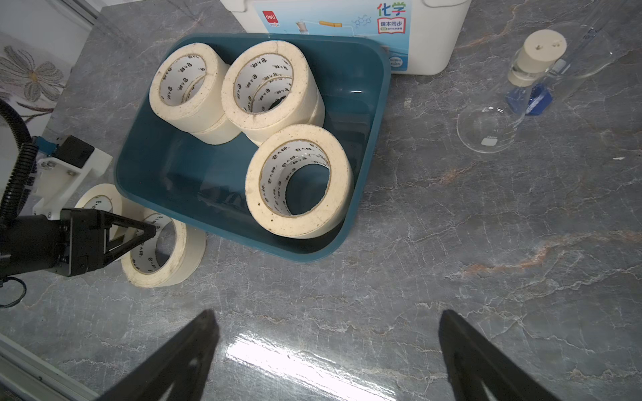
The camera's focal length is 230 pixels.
Would a 20 inches advance of the TCP along its approach vector fall short of the roll at (302, 145)? Answer: No
Tell me whether the hand should shift up or down, as the wrist camera sees it, to point at the roll at (302, 145). Answer: Up
The white bin at (415, 28): how far in front of the fingers, along the direction the hand points? Answer: 8.7 inches
The white bin at (415, 28): lateral and vertical shift needed to align the TCP? Answer: Right 3.6 inches, up 5.0 inches
so is the roll at (302, 145) left of the tool tip or what Answer: Yes
